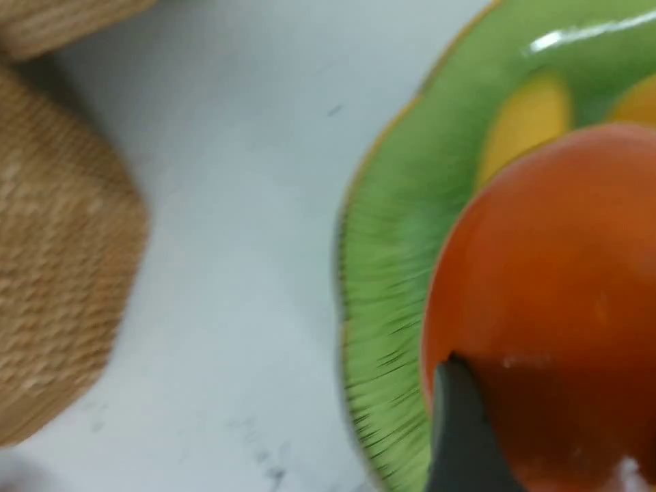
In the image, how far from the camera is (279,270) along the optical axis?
0.310 m

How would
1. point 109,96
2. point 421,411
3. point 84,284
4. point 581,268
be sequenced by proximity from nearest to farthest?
point 581,268 < point 421,411 < point 84,284 < point 109,96

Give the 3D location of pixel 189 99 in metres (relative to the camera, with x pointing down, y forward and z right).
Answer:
(-0.086, 0.366, -0.081)

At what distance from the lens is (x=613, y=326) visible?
0.335 feet

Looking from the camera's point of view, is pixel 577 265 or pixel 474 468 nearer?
pixel 474 468

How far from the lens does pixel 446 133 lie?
26.5 cm

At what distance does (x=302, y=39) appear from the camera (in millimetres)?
345

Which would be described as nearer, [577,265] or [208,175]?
[577,265]

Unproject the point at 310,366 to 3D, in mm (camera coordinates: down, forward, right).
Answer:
(56, 289, -8)

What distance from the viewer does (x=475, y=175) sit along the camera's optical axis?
27.1 centimetres

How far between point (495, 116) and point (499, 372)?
0.173 m

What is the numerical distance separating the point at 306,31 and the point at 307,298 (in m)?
0.151

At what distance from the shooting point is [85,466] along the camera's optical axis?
320mm

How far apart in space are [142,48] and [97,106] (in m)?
0.046

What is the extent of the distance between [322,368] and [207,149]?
144 mm

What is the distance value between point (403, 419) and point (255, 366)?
8.9cm

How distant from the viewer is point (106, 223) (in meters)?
0.310

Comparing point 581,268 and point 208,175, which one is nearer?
point 581,268

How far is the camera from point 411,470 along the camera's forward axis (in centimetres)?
22.7

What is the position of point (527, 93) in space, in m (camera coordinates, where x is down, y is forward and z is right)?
(-0.061, 0.251, 0.080)

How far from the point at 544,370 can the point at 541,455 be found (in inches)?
0.57

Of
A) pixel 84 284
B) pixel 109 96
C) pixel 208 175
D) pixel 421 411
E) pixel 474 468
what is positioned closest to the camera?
pixel 474 468

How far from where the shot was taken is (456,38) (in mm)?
261
